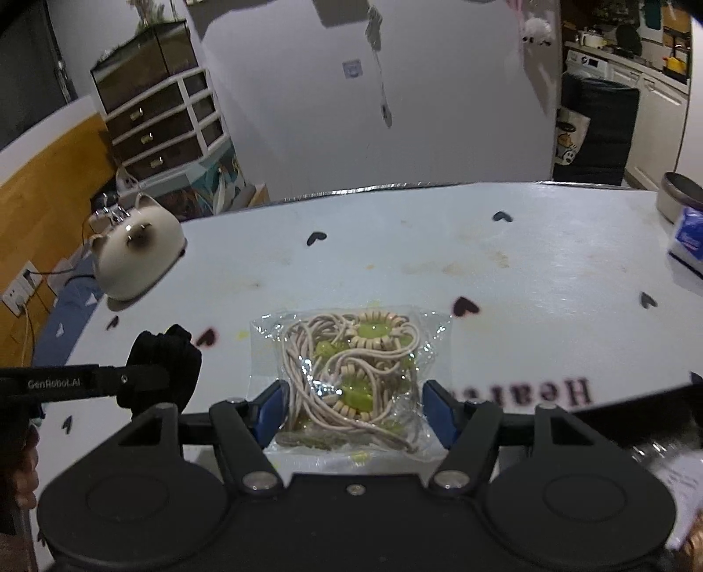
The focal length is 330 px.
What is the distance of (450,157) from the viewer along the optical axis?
99.6 centimetres

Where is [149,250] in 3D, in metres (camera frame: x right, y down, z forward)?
(-0.323, -0.085, 0.424)

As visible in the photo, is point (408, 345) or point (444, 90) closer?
point (408, 345)

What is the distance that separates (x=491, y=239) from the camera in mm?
378

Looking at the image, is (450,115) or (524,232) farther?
(450,115)

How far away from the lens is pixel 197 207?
2.806ft

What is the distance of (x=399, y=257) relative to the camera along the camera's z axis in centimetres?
38.5

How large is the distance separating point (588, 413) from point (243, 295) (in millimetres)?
378

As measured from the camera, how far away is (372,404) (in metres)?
0.125

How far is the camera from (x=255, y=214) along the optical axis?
520 mm

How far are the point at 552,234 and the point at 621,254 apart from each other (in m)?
0.105

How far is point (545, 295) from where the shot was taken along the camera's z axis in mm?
308

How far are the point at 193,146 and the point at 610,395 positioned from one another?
107.9 cm

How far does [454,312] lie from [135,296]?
0.468 meters

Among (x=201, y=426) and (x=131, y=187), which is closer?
(x=201, y=426)

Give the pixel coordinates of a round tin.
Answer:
[679,196]

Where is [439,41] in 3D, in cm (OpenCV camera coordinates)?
(23.5, -77.2, 70.4)

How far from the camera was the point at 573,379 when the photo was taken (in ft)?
0.795
